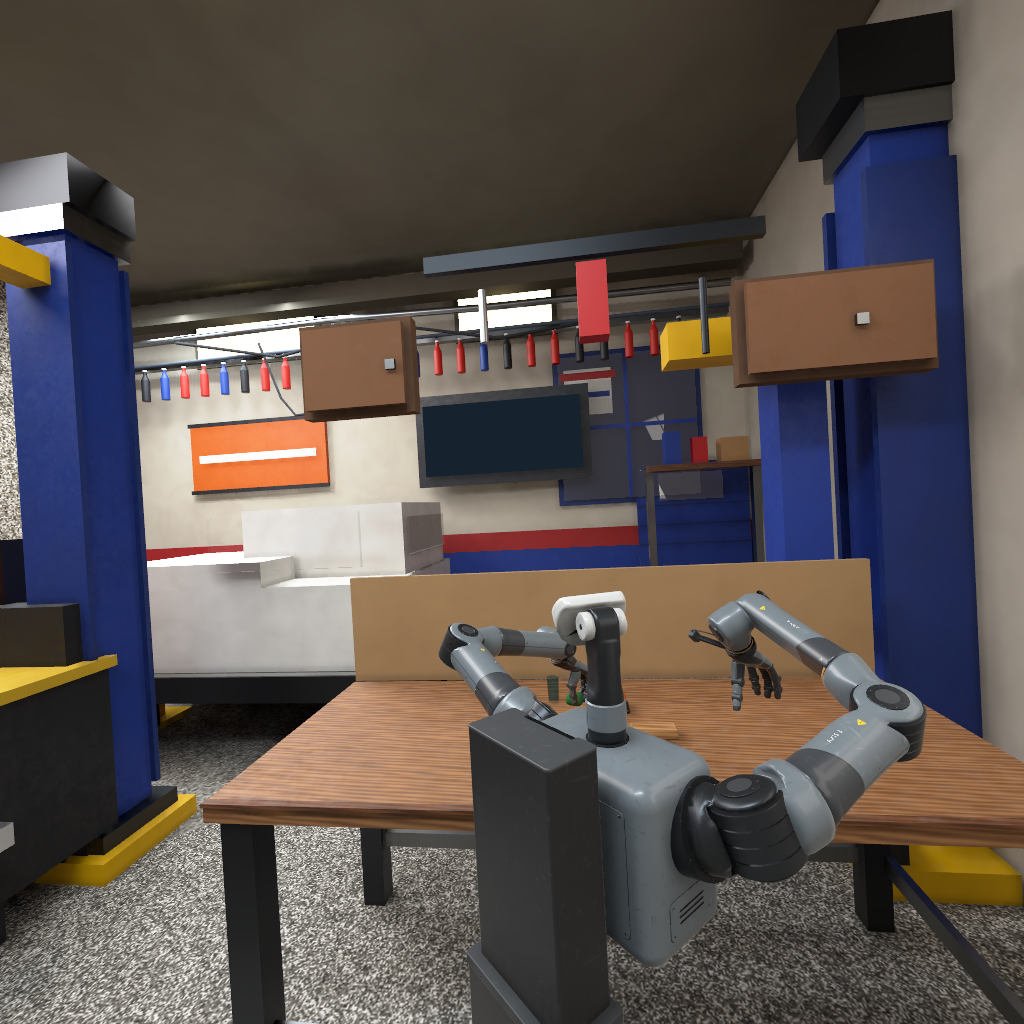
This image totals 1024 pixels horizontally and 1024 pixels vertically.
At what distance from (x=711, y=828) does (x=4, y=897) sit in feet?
9.38

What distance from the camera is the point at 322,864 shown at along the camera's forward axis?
7.748ft

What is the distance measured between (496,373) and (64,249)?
10.522 feet

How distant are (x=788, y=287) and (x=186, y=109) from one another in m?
3.40

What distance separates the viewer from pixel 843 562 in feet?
6.37

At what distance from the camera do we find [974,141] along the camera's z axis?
195.0 cm

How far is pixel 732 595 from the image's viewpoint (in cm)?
199.6

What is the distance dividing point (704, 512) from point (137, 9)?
4.79 m

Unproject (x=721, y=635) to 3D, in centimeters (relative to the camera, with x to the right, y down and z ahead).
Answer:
(44.5, 26.2, 106.9)

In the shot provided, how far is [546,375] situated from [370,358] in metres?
2.98

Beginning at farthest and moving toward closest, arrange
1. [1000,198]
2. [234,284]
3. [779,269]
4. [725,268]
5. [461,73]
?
[234,284] → [725,268] → [779,269] → [461,73] → [1000,198]

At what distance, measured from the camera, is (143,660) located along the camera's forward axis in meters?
2.72

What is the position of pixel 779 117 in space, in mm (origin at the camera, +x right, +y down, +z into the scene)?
(1700, -2508, 3203)

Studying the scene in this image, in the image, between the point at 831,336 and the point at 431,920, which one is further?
the point at 431,920

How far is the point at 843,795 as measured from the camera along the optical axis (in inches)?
25.79

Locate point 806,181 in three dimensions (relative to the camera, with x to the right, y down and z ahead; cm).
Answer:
(193.1, -216.8, 330.4)

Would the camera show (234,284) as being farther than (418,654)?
Yes

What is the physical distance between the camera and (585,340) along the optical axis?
82.66 inches

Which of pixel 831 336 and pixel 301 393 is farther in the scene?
pixel 301 393

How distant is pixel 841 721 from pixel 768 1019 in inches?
60.34

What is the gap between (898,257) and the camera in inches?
81.74

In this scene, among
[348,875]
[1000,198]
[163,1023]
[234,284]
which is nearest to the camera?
[163,1023]

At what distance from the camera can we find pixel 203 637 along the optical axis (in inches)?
133.75
